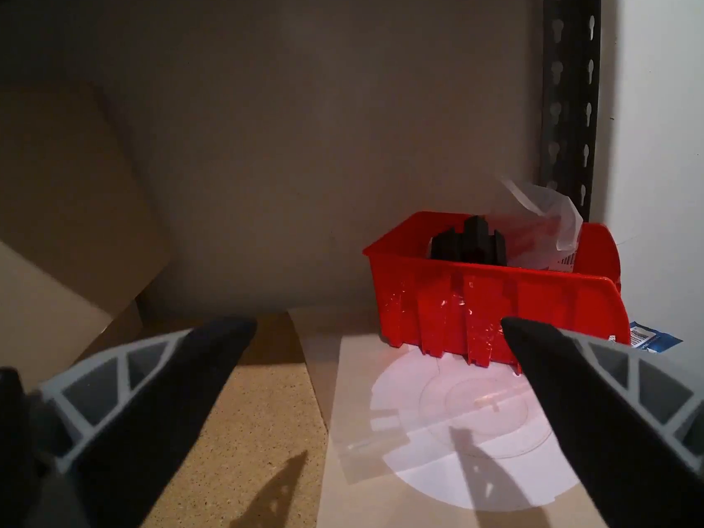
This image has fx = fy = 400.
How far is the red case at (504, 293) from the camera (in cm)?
23.3
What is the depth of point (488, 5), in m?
0.349
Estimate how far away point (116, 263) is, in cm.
28.9
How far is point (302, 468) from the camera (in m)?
0.238
